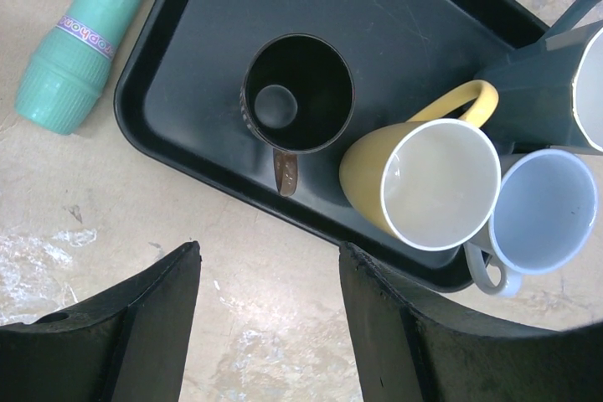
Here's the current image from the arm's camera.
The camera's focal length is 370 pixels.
**To start with the rightmost of the two items in the image, which should the arm pick up, the black mug at <298, 84> or the teal cylinder at <66, 73>?**
The black mug.

**If the teal cylinder at <66, 73> were slid right in the camera's view with the gripper held still, would the two get closer?**
Yes.

**In a left-right flipped copy of this image, is the gripper to the left or right of the yellow mug at <420, 169>?**
Right.

**Excluding the object nearer the right edge of the view, which one remains, the black mug at <298, 84> or the yellow mug at <420, 169>?**
The black mug.

**With scissors working down from the picture's top, which of the teal cylinder at <66, 73> or the yellow mug at <420, 169> do they reach first?**
The teal cylinder.

**If a horizontal line swept up the image from its bottom edge, which would it touch first, the teal cylinder at <66, 73> or the yellow mug at <420, 169>?**
The yellow mug.

